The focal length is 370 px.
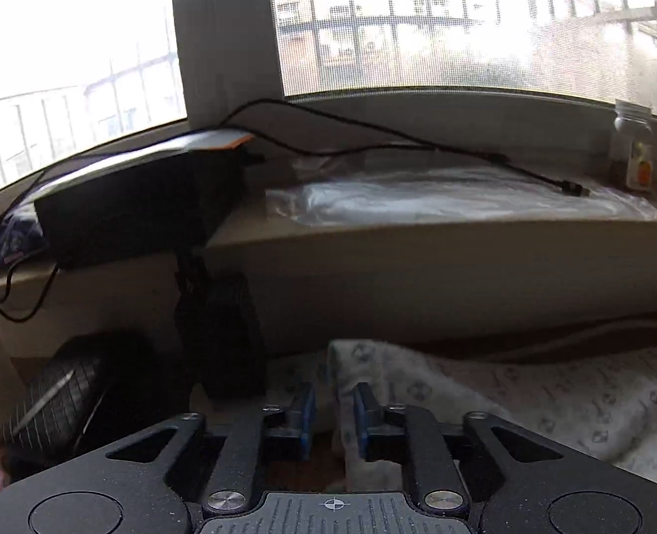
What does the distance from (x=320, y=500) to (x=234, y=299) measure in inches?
5.62

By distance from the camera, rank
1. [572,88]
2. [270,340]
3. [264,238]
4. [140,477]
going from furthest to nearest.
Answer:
1. [572,88]
2. [270,340]
3. [264,238]
4. [140,477]

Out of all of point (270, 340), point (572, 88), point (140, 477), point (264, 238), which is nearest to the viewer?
point (140, 477)

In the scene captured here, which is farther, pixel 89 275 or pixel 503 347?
pixel 503 347

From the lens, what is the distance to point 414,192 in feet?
0.766

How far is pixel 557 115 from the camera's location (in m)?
0.286

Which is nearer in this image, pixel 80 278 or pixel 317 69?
pixel 80 278

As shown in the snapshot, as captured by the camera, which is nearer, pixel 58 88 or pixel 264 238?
pixel 264 238

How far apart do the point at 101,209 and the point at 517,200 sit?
0.882 ft

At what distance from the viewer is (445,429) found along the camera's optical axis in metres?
0.088

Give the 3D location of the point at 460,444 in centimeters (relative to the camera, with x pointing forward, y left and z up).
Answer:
(8.4, -3.4, -4.5)

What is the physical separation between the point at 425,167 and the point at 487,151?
82 mm

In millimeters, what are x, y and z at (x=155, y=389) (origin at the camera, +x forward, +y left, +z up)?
(263, 139, -95)

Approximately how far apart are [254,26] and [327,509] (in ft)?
1.119

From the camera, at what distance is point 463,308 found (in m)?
0.262

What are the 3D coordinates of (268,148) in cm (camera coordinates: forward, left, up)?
(31.5, 5.3, 10.5)

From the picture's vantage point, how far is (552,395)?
20.6 cm

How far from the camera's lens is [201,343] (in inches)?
7.58

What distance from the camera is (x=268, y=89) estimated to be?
29.7cm

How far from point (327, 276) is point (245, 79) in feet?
0.641

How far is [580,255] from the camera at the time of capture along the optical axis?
20.5cm

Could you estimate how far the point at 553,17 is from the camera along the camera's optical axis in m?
0.267

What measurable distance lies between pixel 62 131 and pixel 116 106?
9.6 cm
